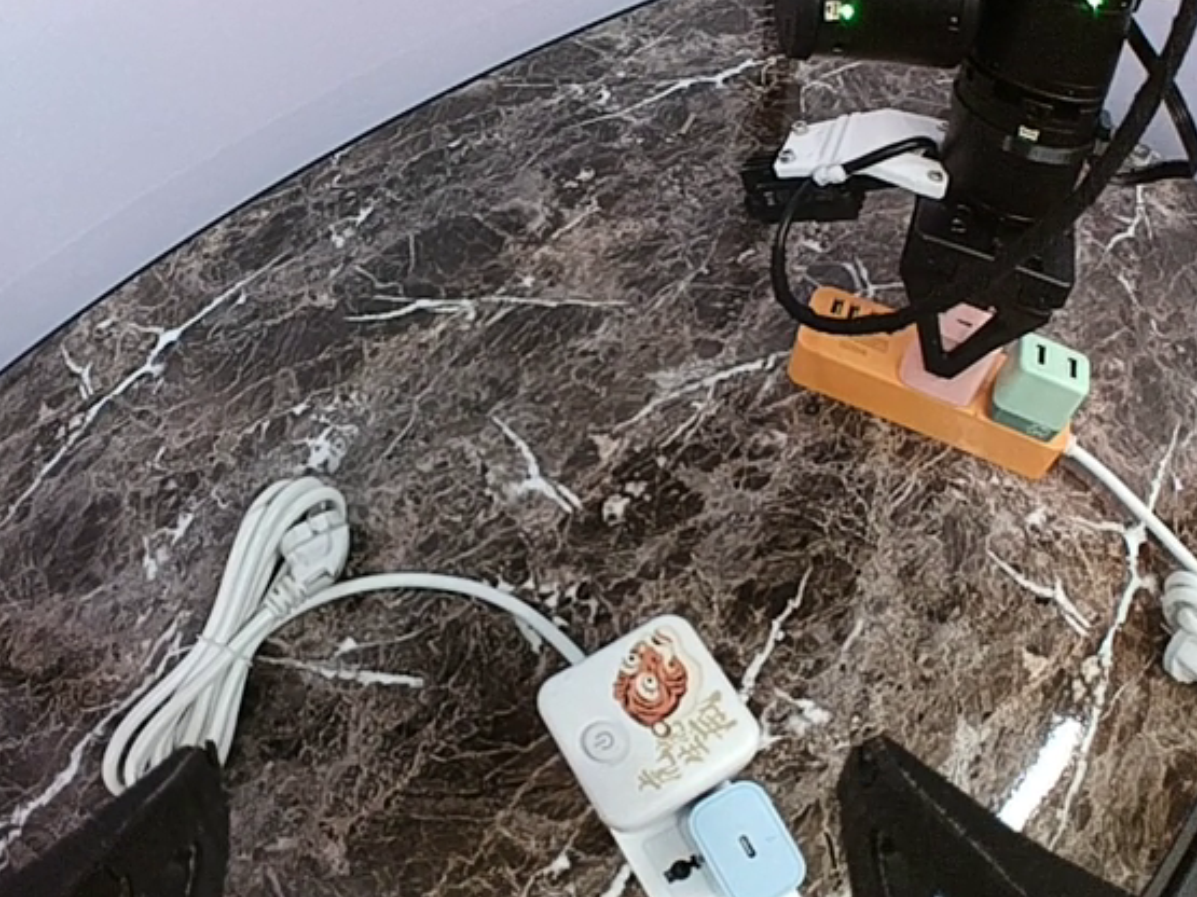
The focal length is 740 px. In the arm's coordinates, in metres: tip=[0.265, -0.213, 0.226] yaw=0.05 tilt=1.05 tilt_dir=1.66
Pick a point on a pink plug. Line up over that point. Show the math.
Pink plug: at (958, 333)
Where the gripper would land: (585, 844)
Gap right in the picture ≈ 0.187 m
Gap up in the picture ≈ 0.191 m
Picture right, in the arm's axes = (cos(yaw), sin(yaw)) = (cos(0.05), sin(0.05)) = (0.999, 0.050)
Picture up, in the arm's axes = (-sin(yaw), cos(yaw)) = (-0.050, 0.999)
Move = gap right × picture right + gap up × picture up = 0.187 × (0.999, 0.050) + 0.191 × (-0.050, 0.999) = (0.177, 0.200) m
New position = tip + move = (0.265, -0.213) + (0.177, 0.200) = (0.442, -0.013) m
Length of the move = √(0.177² + 0.200²) = 0.267 m
Lined up before the move (within 0.02 m)? 0.267 ≥ 0.02, so no
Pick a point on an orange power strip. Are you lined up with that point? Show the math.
Orange power strip: at (878, 365)
Where the gripper would land: (585, 844)
Gap right in the picture ≈ 0.162 m
Gap up in the picture ≈ 0.207 m
Picture right, in the arm's axes = (cos(yaw), sin(yaw)) = (cos(0.05), sin(0.05)) = (0.999, 0.050)
Picture up, in the arm's axes = (-sin(yaw), cos(yaw)) = (-0.050, 0.999)
Move = gap right × picture right + gap up × picture up = 0.162 × (0.999, 0.050) + 0.207 × (-0.050, 0.999) = (0.151, 0.215) m
New position = tip + move = (0.265, -0.213) + (0.151, 0.215) = (0.416, 0.002) m
Length of the move = √(0.151² + 0.215²) = 0.263 m
Lined up (within 0.02 m)? 0.263 ≥ 0.02, so no
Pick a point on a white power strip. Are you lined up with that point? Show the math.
White power strip: at (663, 716)
Where the gripper would land: (585, 844)
Gap right in the picture ≈ 0.028 m
Gap up in the picture ≈ 0.036 m
Picture right, in the arm's axes = (cos(yaw), sin(yaw)) = (cos(0.05), sin(0.05)) = (0.999, 0.050)
Picture up, in the arm's axes = (-sin(yaw), cos(yaw)) = (-0.050, 0.999)
Move = gap right × picture right + gap up × picture up = 0.028 × (0.999, 0.050) + 0.036 × (-0.050, 0.999) = (0.026, 0.037) m
New position = tip + move = (0.265, -0.213) + (0.026, 0.037) = (0.291, -0.176) m
Length of the move = √(0.026² + 0.037²) = 0.045 m
Lined up (within 0.02 m)? 0.045 ≥ 0.02, so no
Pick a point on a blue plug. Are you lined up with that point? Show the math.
Blue plug: at (745, 844)
Where the gripper would land: (585, 844)
Gap right in the picture ≈ 0.053 m
Gap up in the picture ≈ -0.008 m
Picture right, in the arm's axes = (cos(yaw), sin(yaw)) = (cos(0.05), sin(0.05)) = (0.999, 0.050)
Picture up, in the arm's axes = (-sin(yaw), cos(yaw)) = (-0.050, 0.999)
Move = gap right × picture right + gap up × picture up = 0.053 × (0.999, 0.050) + (-0.008) × (-0.050, 0.999) = (0.053, -0.005) m
New position = tip + move = (0.265, -0.213) + (0.053, -0.005) = (0.318, -0.218) m
Length of the move = √(0.053² + (-0.005)²) = 0.053 m
Lined up (within 0.02 m)? 0.053 ≥ 0.02, so no
